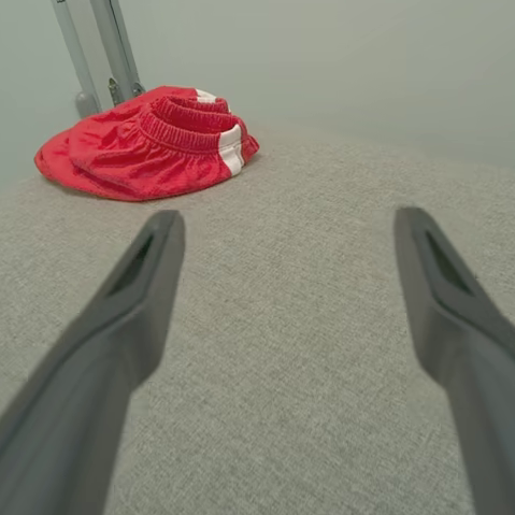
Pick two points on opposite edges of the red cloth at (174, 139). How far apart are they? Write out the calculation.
Actual size ≈ 15.1 cm
Edge pixels: (67, 186), (233, 115)
Apparent size = √((233 − 67)² + (186 − 115)²) = 181 px
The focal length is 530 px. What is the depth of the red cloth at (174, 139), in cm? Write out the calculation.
Depth = focal length × actual size ÷ apparent size = 530 × 15.1 ÷ 181 = 44.2 cm
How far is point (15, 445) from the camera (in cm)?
6.1
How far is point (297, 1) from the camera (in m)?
0.807
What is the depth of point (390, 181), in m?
0.390
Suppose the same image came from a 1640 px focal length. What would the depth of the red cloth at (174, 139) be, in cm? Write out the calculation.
Depth = focal length × actual size ÷ apparent size = 1640 × 15.1 ÷ 181 = 136.8 cm
